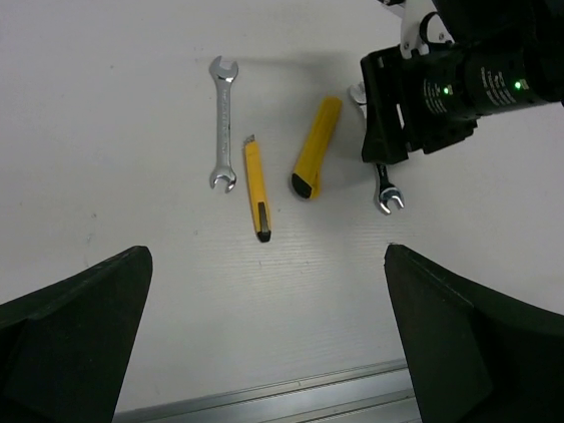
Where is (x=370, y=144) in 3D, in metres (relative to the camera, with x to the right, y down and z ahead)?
(0.090, -0.068, 0.397)

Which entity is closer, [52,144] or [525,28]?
[525,28]

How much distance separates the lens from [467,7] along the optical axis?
0.239m

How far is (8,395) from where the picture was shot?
0.242 feet

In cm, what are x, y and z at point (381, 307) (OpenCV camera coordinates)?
(10.0, 9.7, 39.6)

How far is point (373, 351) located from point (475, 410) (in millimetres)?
321

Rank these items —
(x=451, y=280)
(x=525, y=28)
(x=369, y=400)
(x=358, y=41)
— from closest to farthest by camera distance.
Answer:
(x=451, y=280), (x=525, y=28), (x=369, y=400), (x=358, y=41)

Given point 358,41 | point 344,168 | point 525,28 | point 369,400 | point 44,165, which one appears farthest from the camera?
point 358,41

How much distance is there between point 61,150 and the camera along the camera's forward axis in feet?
1.157

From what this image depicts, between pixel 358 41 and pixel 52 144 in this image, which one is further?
pixel 358 41

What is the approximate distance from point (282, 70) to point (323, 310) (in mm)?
260

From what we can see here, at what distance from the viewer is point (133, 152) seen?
36.9 cm

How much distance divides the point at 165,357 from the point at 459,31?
1.099 feet

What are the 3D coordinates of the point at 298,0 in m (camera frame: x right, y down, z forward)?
(0.019, -0.250, 0.460)

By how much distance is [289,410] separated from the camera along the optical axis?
13.84 inches

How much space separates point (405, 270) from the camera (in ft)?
0.417

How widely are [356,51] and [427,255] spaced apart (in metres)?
0.251

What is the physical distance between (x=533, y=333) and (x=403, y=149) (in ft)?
1.015

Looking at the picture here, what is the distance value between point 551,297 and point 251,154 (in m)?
0.383

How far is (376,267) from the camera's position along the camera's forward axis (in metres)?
0.405

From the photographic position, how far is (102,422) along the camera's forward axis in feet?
0.364

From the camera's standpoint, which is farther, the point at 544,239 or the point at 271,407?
the point at 544,239

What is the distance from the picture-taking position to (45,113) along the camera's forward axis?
0.357 m
